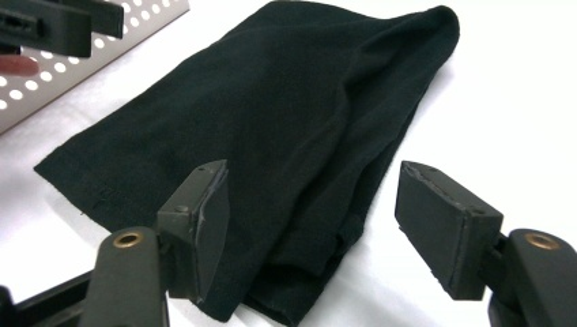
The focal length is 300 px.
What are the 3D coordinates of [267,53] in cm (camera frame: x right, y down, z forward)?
(-1.6, -8.3, 22.5)

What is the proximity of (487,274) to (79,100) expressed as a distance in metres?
0.348

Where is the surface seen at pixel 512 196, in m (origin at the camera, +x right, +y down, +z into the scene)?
(0.109, 0.016, 0.142)

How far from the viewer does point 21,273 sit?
0.585 feet

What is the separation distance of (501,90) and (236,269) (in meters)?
0.190

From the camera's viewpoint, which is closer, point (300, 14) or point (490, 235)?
point (490, 235)

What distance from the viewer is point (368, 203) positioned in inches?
6.10

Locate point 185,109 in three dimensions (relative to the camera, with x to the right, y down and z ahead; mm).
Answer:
(-73, -38, 212)

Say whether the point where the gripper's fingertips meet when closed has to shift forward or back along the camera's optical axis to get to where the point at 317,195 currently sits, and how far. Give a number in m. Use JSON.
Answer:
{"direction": "forward", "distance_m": 0.051}

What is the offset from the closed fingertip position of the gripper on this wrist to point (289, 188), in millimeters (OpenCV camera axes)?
(-8, 8, 56)

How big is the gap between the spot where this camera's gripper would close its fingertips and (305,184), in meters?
0.054

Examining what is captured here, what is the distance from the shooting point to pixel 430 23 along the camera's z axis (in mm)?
201

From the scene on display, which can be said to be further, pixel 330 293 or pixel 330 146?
pixel 330 146

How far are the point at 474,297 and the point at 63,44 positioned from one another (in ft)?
0.660

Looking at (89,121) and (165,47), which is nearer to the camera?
(89,121)

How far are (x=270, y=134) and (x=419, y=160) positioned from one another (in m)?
0.092

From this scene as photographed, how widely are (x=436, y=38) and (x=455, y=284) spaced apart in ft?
0.602

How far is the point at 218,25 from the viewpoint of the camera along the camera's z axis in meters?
0.326

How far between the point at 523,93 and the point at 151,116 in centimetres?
24.5

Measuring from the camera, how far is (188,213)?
2.72 inches

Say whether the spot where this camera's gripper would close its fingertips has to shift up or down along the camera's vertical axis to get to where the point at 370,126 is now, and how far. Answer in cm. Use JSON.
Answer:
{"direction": "up", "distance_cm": 2.9}

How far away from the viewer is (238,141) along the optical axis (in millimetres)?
192

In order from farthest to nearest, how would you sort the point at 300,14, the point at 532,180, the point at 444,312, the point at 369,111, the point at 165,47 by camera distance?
the point at 165,47 > the point at 300,14 > the point at 369,111 > the point at 532,180 > the point at 444,312

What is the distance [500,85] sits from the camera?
7.35 inches

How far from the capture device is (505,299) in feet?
0.200

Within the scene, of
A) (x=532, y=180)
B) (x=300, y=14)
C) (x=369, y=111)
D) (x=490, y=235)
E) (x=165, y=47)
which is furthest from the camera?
(x=165, y=47)

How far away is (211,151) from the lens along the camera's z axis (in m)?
0.192
